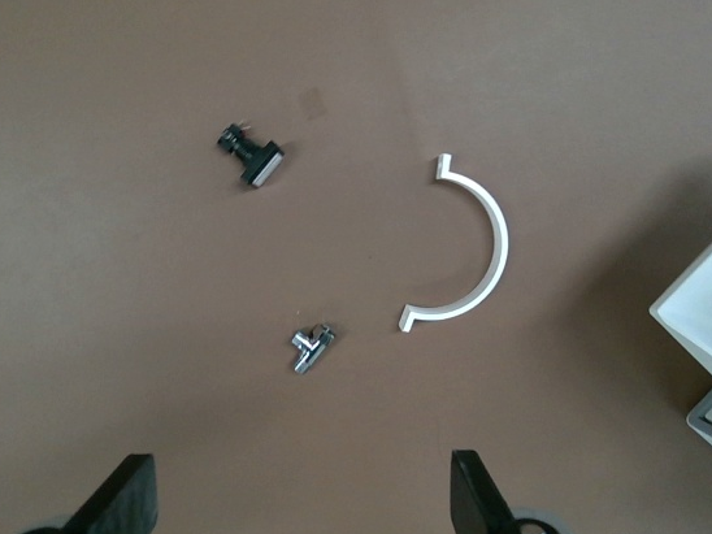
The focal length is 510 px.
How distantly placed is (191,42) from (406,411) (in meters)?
0.461

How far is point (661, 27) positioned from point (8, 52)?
2.231 ft

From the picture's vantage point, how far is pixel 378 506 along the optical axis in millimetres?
591

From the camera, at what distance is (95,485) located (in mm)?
560

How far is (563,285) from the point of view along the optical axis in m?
0.574

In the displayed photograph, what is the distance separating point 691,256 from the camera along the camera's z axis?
0.582 metres

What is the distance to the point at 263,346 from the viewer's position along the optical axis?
1.824 ft

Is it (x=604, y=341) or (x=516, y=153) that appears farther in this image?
(x=604, y=341)

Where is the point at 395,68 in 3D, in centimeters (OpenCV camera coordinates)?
(4.1, -20.8, 52.9)

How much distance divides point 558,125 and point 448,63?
0.447 ft

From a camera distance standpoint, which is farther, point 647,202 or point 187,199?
point 647,202

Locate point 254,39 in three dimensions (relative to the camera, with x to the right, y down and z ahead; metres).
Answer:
(-0.105, -0.234, 0.514)

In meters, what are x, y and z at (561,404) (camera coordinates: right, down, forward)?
(0.240, 0.161, 0.593)

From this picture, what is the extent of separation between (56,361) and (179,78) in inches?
13.21

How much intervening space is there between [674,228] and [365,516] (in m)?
0.486

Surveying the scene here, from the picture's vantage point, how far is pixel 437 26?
52.7 cm

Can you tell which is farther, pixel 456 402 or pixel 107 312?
pixel 456 402

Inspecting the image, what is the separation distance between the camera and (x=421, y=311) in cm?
55.3

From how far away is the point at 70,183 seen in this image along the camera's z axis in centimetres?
51.8

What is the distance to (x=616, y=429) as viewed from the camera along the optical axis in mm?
602

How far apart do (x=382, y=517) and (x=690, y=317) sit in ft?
1.289
